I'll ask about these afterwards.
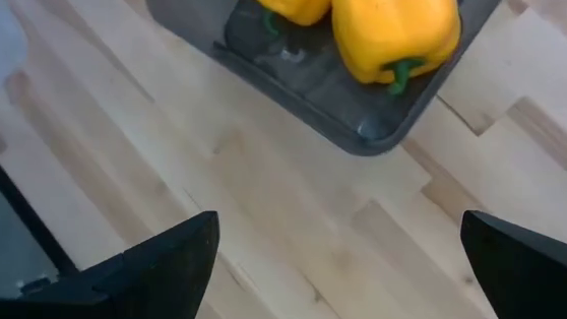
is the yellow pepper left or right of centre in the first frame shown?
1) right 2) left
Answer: 1) right
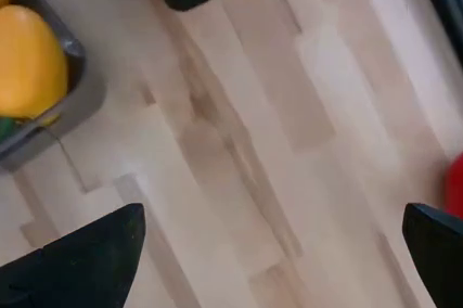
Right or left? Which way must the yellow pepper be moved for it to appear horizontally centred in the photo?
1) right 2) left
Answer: 1) right
